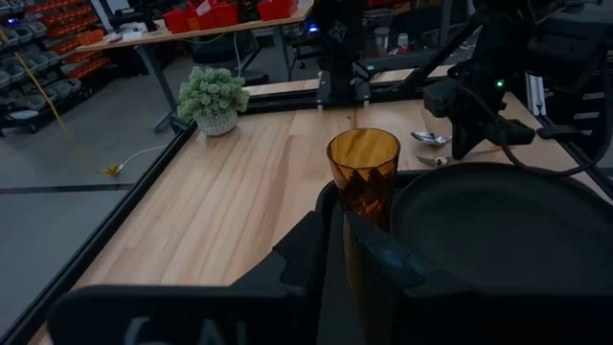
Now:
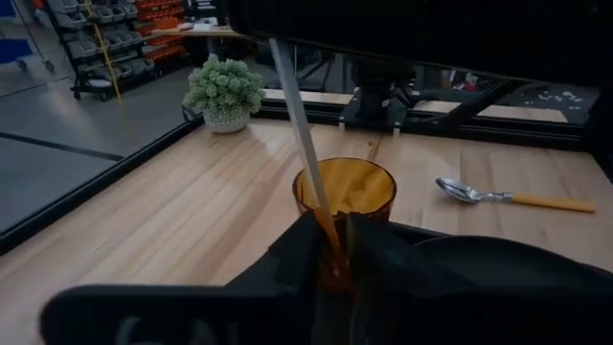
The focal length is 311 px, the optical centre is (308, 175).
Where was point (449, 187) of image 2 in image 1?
[422, 137]
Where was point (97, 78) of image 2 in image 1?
[18, 109]
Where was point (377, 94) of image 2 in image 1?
[346, 75]
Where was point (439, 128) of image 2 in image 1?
[400, 94]
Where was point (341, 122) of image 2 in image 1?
[319, 104]
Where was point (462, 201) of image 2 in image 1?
[433, 146]
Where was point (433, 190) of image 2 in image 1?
[410, 142]
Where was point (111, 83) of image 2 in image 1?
[39, 112]
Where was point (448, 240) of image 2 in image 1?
[432, 173]
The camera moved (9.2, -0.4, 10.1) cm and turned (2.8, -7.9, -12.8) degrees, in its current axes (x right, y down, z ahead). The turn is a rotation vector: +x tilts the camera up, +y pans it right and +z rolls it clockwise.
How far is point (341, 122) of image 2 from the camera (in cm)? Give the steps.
Match in image 1: (319, 104)
Lens distortion: small
With the camera's turn undone = (319, 104) rotated by (-2.8, 7.9, 12.8) degrees = (376, 128)
Parallax in x = 376 - 341 = 35 px
Pixels from centre = 376 - 308 = 68 px
Depth = (focal length · move right - pixels from centre · move ahead) / parallax = (311 · 9.2 - 68 · 10.1) / 35 = (2861.2 - 686.8) / 35 = 2174.4 / 35 = 62.1 cm
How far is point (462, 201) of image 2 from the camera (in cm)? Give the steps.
Match in image 1: (433, 146)
Lens distortion: small
With the camera's turn undone = (433, 146) rotated by (-2.8, 7.9, 12.8) degrees = (487, 195)
Parallax in x = 487 - 462 = 25 px
Pixels from centre = 487 - 308 = 179 px
Depth = (focal length · move right - pixels from centre · move ahead) / parallax = (311 · 9.2 - 179 · 10.1) / 25 = (2861.2 - 1807.9) / 25 = 1053.3 / 25 = 42.1 cm
